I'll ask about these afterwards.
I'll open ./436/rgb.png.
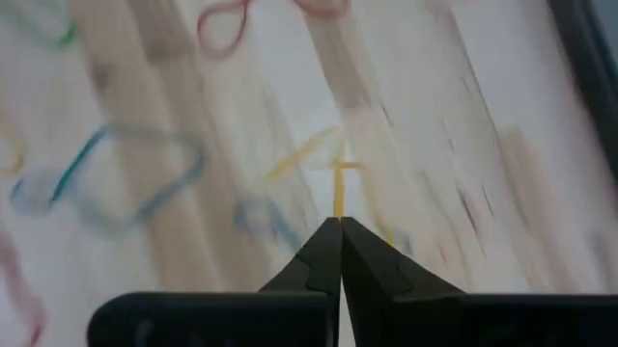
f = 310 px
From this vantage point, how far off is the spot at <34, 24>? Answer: 23.9 centimetres
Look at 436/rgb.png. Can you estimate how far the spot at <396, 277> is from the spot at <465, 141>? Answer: 24.4 centimetres
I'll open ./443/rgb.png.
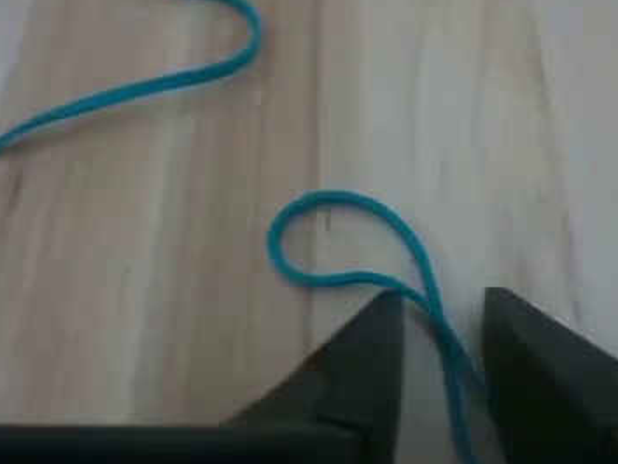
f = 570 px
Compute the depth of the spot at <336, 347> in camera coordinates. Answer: 8.0 centimetres
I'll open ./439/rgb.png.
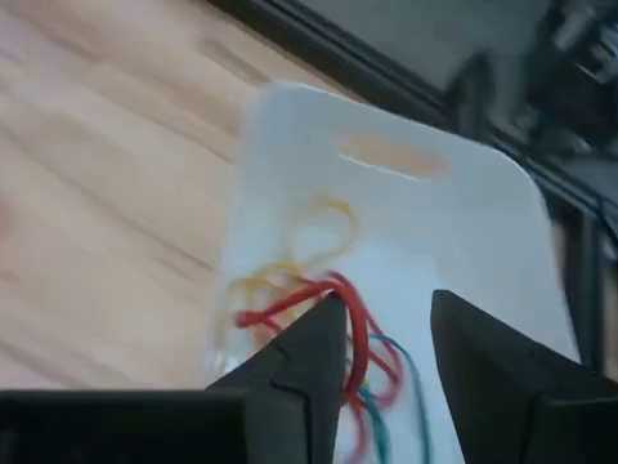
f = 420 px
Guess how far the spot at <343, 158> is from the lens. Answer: 20.8 centimetres
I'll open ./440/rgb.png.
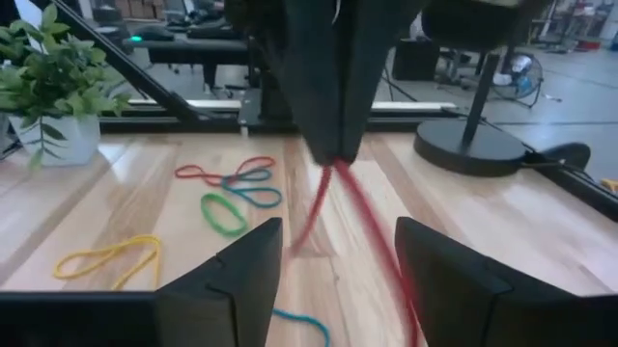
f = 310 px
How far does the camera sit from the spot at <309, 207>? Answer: 34.4 centimetres
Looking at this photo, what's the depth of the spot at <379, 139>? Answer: 52.1 centimetres
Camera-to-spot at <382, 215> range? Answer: 33.7 centimetres
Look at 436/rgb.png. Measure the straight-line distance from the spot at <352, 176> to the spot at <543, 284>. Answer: 19.5 centimetres
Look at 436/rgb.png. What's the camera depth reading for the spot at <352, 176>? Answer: 26.0 centimetres
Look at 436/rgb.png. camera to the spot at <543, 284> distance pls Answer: 27.4 centimetres
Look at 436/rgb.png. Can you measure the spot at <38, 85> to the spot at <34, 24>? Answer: 4.8 centimetres
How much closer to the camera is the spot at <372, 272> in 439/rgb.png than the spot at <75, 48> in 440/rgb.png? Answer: 13.0 centimetres
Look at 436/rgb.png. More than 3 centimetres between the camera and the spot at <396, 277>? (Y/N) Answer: Y
